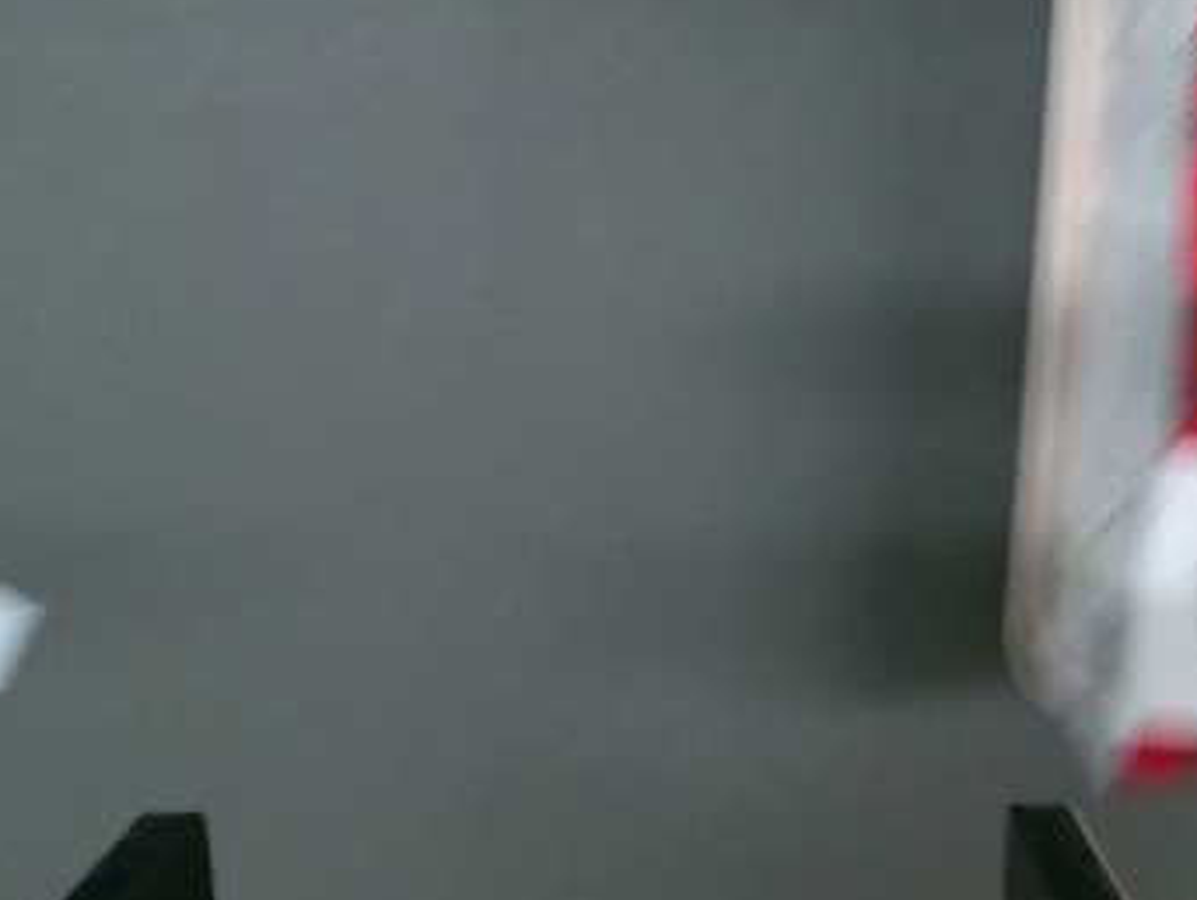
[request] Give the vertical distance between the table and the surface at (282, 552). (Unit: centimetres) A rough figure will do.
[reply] 0
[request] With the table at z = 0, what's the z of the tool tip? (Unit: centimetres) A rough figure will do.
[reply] 27
